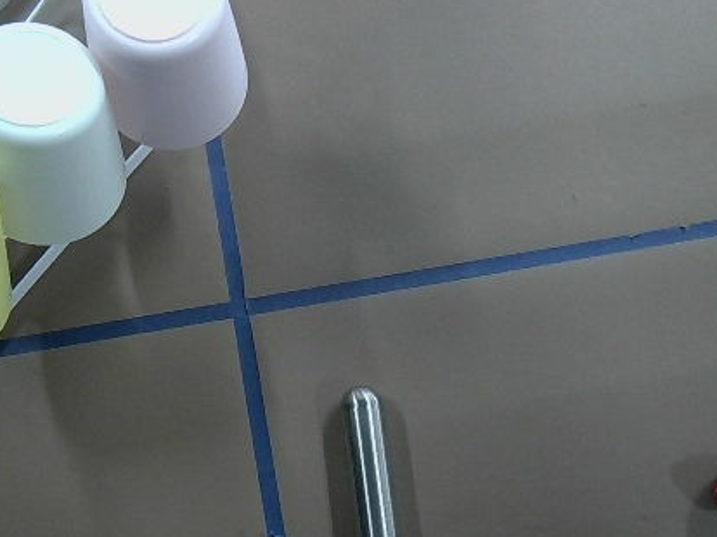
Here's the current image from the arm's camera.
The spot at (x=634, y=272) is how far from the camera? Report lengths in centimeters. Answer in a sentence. The estimated depth of the spot at (x=634, y=272) from the camera is 47.8 cm.
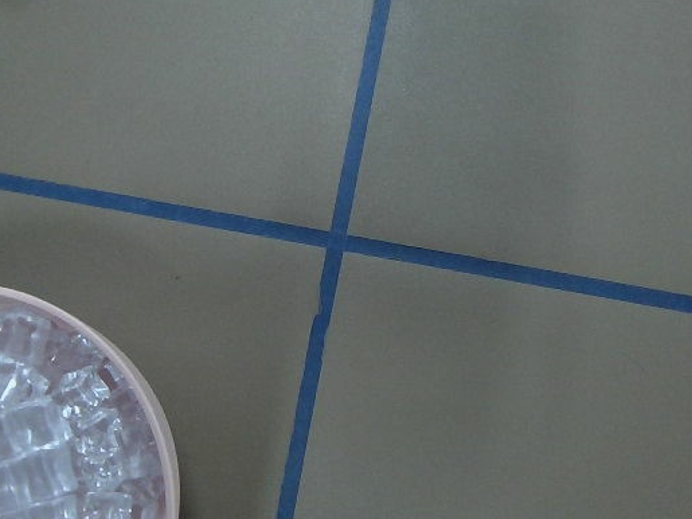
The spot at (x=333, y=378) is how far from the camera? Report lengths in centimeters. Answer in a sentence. The estimated depth of the spot at (x=333, y=378) from the camera is 36.2 cm.
